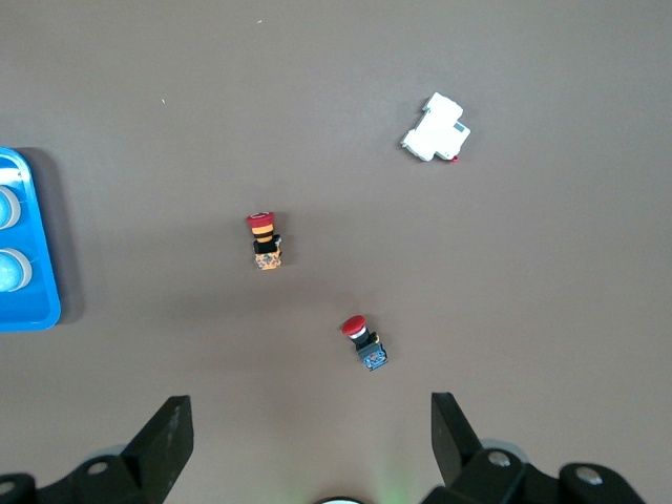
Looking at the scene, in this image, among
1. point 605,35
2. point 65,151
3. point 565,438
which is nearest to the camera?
point 605,35

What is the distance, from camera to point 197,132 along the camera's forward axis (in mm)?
558

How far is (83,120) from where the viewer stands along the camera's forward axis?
0.56 meters

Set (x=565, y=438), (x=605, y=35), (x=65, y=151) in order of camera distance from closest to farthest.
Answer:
1. (x=605, y=35)
2. (x=65, y=151)
3. (x=565, y=438)

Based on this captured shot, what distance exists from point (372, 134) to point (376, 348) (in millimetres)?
304

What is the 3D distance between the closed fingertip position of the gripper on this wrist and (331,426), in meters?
0.54

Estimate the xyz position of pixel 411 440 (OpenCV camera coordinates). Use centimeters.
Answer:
(11.9, 30.6, 66.2)

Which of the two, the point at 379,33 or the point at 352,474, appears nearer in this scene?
the point at 379,33

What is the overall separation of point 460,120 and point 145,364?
597 millimetres

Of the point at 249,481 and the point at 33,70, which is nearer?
the point at 33,70

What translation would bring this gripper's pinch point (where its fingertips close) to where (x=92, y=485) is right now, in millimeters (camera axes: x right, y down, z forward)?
(-48, -4, -67)

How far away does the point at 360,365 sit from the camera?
0.63 meters

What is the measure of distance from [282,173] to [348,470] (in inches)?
19.57

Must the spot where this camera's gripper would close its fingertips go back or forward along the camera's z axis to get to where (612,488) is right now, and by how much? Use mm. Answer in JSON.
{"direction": "back", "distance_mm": 73}

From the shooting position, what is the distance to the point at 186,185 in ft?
1.88

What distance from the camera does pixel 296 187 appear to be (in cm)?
57.3

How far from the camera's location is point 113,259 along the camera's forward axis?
601mm

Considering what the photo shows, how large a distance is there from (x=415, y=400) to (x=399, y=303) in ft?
0.54

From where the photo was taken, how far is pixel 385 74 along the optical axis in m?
0.54

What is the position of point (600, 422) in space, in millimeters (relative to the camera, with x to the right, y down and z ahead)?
(421, 272, 647)

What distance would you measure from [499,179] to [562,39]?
191 millimetres

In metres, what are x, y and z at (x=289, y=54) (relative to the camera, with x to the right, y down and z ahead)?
(-0.065, -0.264, 0.534)

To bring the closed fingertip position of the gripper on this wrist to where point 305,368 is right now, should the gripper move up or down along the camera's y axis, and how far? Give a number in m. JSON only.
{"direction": "down", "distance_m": 0.119}

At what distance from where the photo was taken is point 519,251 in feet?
1.92

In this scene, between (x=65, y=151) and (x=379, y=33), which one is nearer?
(x=379, y=33)

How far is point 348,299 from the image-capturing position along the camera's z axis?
60.9 centimetres

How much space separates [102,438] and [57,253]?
318 mm
